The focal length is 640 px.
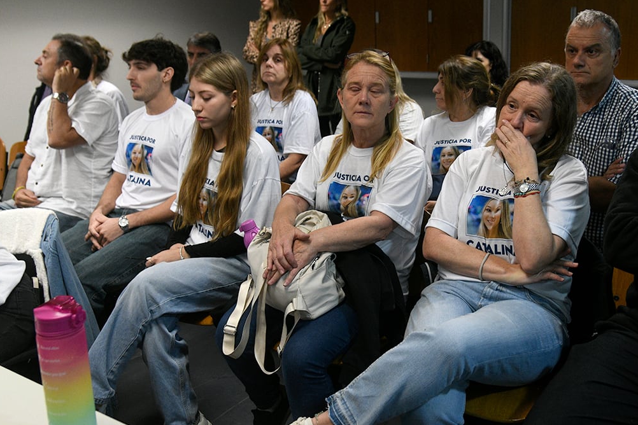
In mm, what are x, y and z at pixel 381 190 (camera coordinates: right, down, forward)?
(205, -73, 2106)

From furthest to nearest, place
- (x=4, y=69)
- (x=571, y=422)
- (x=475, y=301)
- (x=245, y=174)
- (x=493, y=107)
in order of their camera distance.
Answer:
(x=4, y=69) → (x=493, y=107) → (x=245, y=174) → (x=475, y=301) → (x=571, y=422)

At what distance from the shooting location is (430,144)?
3.05 meters

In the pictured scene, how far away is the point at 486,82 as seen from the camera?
2.97 meters

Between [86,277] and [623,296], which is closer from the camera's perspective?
[623,296]

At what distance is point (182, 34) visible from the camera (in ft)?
23.0

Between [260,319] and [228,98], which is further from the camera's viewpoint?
[228,98]

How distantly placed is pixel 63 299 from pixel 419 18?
19.8 feet

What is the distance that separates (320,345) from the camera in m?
1.86

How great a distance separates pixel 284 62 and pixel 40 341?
269 centimetres

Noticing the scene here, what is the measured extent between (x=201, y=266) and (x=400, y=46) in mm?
5050

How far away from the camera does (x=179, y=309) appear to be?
209 centimetres

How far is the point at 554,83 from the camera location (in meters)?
1.90

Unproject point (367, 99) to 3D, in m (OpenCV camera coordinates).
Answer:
(0.16, -0.38, 2.14)

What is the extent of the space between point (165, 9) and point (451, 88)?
4708mm

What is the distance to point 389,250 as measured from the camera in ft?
7.04

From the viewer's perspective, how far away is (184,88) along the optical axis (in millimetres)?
4401

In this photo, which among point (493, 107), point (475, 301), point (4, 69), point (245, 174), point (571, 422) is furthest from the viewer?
point (4, 69)

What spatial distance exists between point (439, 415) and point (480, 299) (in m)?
0.40

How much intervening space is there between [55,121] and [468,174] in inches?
86.8

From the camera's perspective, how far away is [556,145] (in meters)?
1.93

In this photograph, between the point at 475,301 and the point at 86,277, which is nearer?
the point at 475,301

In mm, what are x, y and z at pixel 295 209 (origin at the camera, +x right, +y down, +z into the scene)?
(-84, -13, 2263)
